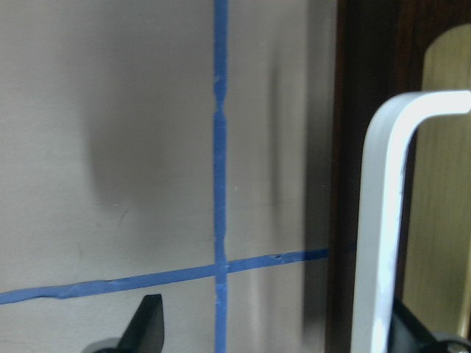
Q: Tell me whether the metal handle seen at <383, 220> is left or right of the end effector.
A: Right for the metal handle seen at <383, 220>.
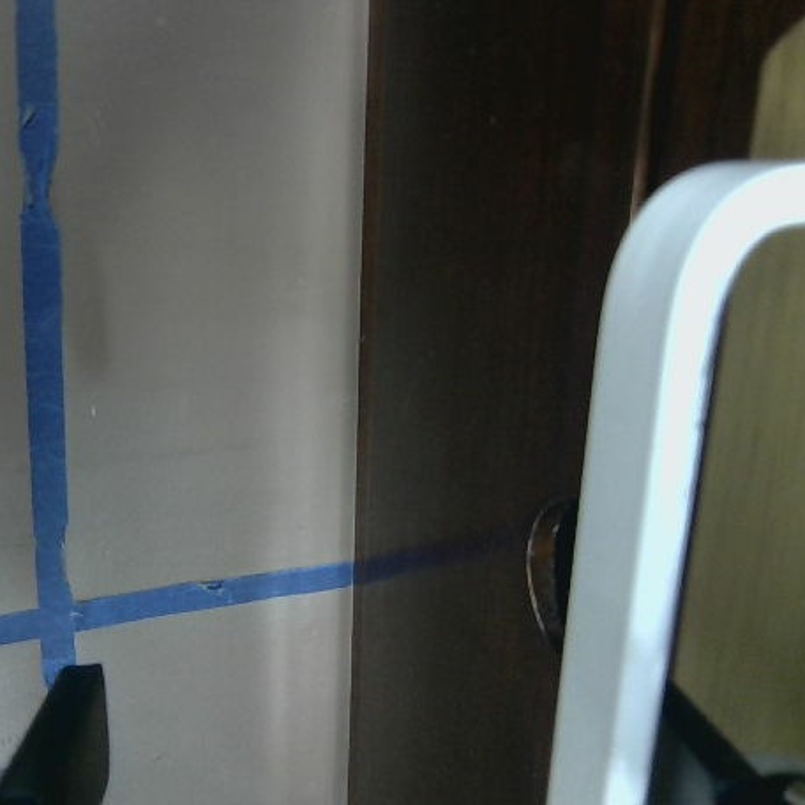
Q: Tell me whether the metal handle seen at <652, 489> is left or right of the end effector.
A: Right for the metal handle seen at <652, 489>.
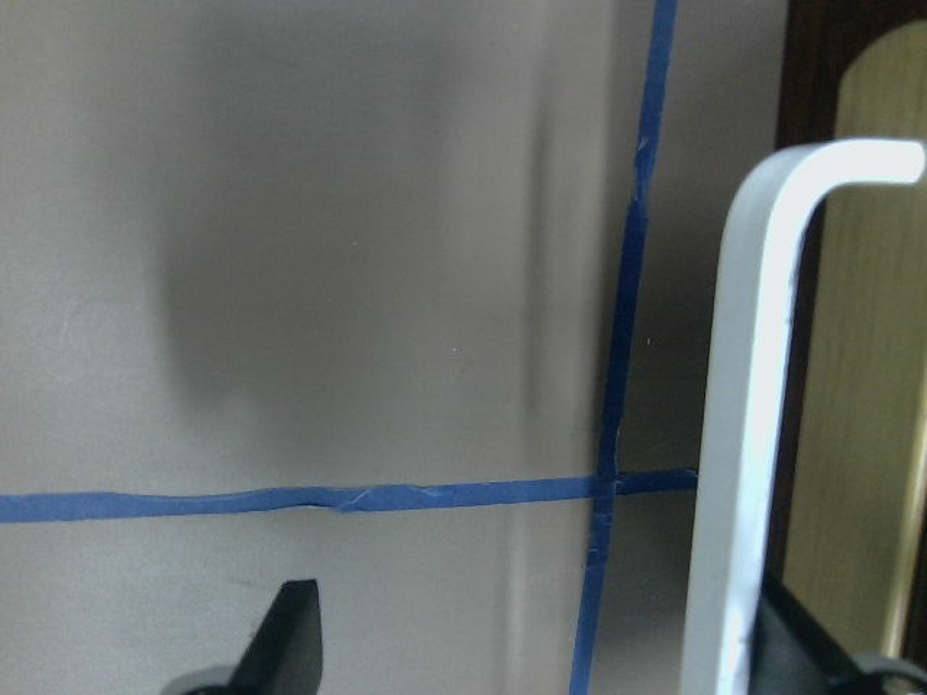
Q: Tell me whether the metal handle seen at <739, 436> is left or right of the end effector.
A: Right for the metal handle seen at <739, 436>.
